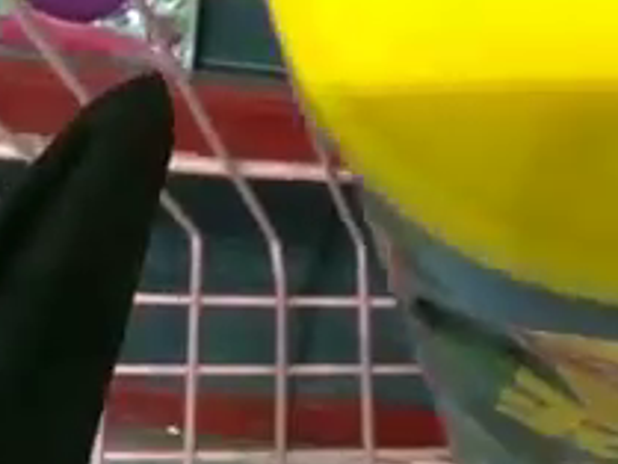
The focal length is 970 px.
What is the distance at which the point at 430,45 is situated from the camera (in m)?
0.079

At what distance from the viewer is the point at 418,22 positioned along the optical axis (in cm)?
7.9

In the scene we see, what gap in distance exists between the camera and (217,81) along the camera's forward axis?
43.0 centimetres

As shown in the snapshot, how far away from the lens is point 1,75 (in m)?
0.432
